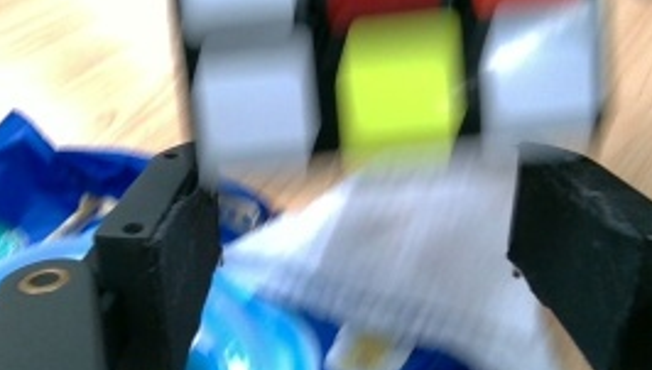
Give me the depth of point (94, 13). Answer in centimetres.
That's 37.2 centimetres.

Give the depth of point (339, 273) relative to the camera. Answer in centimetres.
About 15.8 centimetres from the camera.

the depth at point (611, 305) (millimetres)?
Looks like 75 millimetres.

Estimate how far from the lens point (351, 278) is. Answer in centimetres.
15.6 centimetres, roughly.

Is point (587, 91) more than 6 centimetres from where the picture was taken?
yep

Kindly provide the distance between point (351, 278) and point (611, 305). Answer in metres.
That's roughly 0.088 metres.

